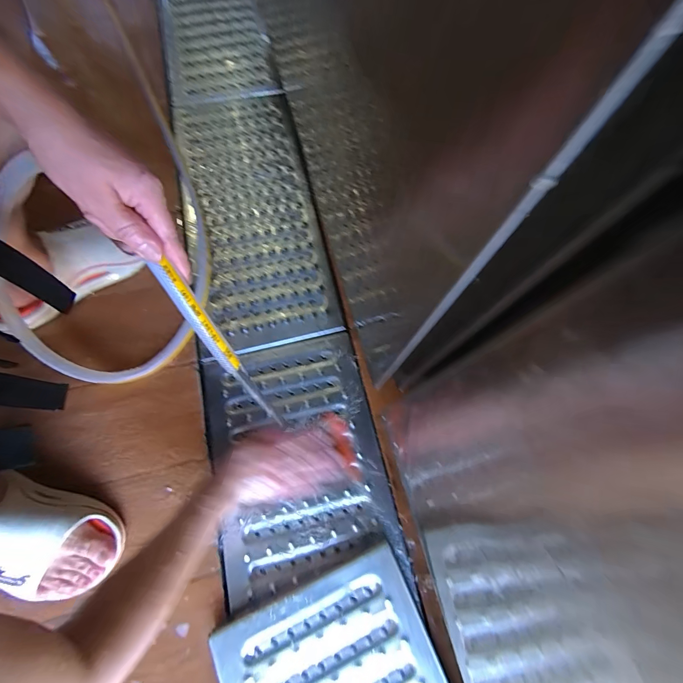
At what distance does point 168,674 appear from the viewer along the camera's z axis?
40.2 centimetres

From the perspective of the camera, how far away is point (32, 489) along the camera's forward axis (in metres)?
0.434

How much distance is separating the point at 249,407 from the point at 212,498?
0.144m

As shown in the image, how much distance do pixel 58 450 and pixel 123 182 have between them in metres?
0.447

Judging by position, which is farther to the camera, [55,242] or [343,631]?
[55,242]

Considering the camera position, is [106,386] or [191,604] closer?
[191,604]

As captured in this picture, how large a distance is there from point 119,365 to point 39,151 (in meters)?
0.375

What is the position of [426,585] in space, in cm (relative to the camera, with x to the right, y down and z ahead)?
(11.5, 33.1, 43.7)

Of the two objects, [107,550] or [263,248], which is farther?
[263,248]

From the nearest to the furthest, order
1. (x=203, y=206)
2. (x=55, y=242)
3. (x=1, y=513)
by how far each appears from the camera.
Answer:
1. (x=1, y=513)
2. (x=55, y=242)
3. (x=203, y=206)

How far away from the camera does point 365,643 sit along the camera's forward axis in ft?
1.301

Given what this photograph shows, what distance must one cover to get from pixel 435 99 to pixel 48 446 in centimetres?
120.1

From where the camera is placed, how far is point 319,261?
0.589 m

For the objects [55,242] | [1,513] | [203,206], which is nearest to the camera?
[1,513]

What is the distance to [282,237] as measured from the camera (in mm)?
602

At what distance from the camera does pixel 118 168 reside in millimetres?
232

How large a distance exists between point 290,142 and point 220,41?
329mm

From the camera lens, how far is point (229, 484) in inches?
16.61

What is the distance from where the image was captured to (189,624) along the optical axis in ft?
1.368

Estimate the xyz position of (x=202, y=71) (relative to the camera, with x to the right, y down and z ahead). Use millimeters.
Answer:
(-307, -597, 711)

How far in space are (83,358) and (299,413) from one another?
13.68 inches

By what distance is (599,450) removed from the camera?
14.46 inches

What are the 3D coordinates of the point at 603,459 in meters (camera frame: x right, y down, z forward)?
(0.292, 0.132, 0.358)
